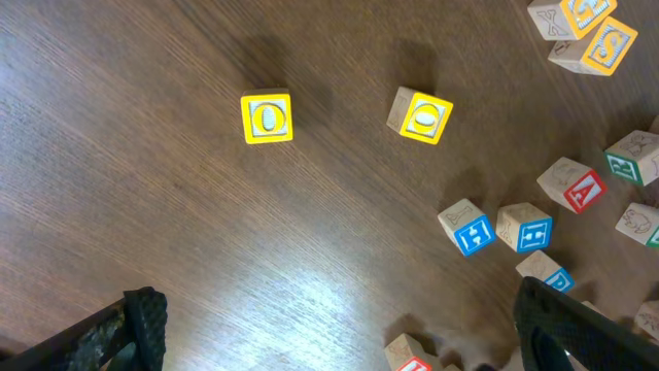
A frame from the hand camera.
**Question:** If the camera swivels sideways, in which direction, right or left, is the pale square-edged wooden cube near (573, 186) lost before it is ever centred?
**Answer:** left

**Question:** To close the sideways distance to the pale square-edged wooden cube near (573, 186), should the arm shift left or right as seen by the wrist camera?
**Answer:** right

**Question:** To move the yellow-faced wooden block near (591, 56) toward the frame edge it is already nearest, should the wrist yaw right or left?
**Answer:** left

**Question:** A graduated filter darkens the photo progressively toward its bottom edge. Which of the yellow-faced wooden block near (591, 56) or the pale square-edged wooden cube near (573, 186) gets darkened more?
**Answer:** the pale square-edged wooden cube

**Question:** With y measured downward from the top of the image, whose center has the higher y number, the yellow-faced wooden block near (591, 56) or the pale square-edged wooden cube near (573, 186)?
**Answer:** the pale square-edged wooden cube

